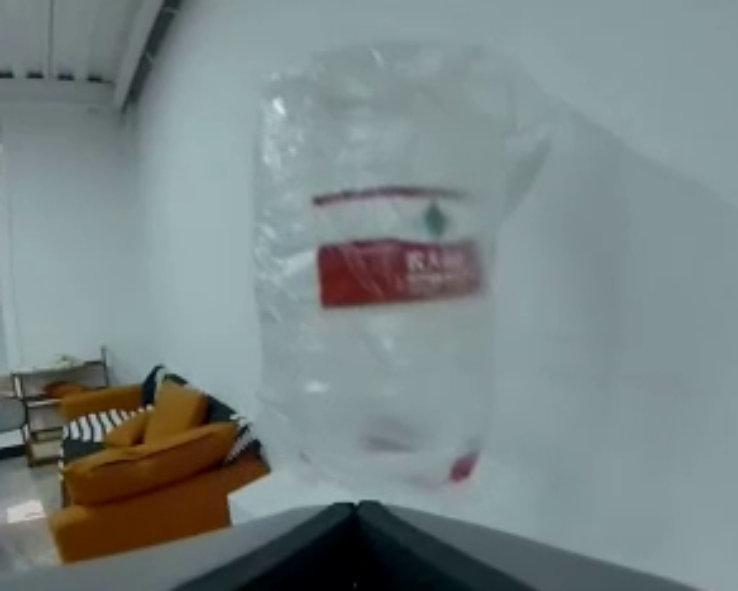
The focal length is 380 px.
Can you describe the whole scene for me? A clear plastic bag or wrapper with printed markings is held up in front of a dark gripper, against a plain white wall. To the left, further back in the room, there is a sofa with cushions and striped fabric, and a small shelf unit near the far wall. The image is somewhat blurry.
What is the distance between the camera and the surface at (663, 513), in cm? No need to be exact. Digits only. 33
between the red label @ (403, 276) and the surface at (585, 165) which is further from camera surface at (585, 165)
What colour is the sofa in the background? The sofa is a brownish orange.
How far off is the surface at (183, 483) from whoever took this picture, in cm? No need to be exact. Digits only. 99
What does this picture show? It shows a transparent, crinkly plastic package close to a gripper in a white-walled room with a sofa in the background.
